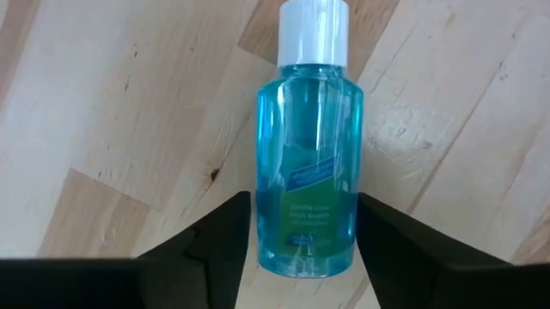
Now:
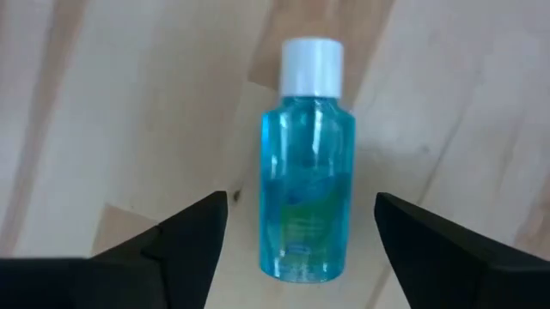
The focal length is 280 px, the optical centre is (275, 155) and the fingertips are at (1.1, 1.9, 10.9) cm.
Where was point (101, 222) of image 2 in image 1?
[65, 189]
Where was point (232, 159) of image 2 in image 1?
[214, 133]
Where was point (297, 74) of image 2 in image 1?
[299, 39]
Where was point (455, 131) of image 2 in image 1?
[464, 128]
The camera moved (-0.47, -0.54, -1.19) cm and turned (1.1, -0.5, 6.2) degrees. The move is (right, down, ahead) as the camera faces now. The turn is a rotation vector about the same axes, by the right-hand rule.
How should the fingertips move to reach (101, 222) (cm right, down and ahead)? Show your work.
In image 1: (65, 189)
Lens distortion: small
Corrected for the turn = (65, 189) rotated by (-1.1, 0.5, -6.2) degrees = (73, 217)
Disparity in x = 73 - 101 = -28 px
Pixels from centre = 73 - 275 = -202 px
Depth = (focal length · move right - pixels from centre · move ahead) / disparity = (280 · (-0.47) - (-202) · (-1.19)) / (-28) = (-131.6 - 240.38) / (-28) = -371.98 / (-28) = 13.3 cm
Right of the camera = (x - centre x) · depth / focal length = (101 - 275) · 13.3 / 280 = -8.3 cm
Down from the camera = (y - centre y) · depth / focal length = (222 - 155) · 13.3 / 280 = 3.2 cm
Offset = (right, down, depth) - fingertips = (-8.3, 3.2, 13.3) - (1.1, 1.9, 10.9) = (-9.4, 1.3, 2.4) cm
Between the fingers? no
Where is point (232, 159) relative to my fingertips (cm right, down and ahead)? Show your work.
In image 1: (214, 133)
Lens distortion: small
Corrected for the turn = (214, 133) rotated by (-1.1, 0.5, -6.2) degrees = (215, 145)
Disparity in x = 215 - 232 = -17 px
Pixels from centre = 215 - 275 = -60 px
Depth = (focal length · move right - pixels from centre · move ahead) / disparity = (280 · (-0.47) - (-60) · (-1.19)) / (-17) = (-131.6 - 71.4) / (-17) = -203 / (-17) = 11.9 cm
Right of the camera = (x - centre x) · depth / focal length = (232 - 275) · 11.9 / 280 = -1.8 cm
Down from the camera = (y - centre y) · depth / focal length = (159 - 155) · 11.9 / 280 = 0.2 cm
Offset = (right, down, depth) - fingertips = (-1.8, 0.2, 11.9) - (1.1, 1.9, 10.9) = (-2.9, -1.7, 1.0) cm
Between the fingers? no
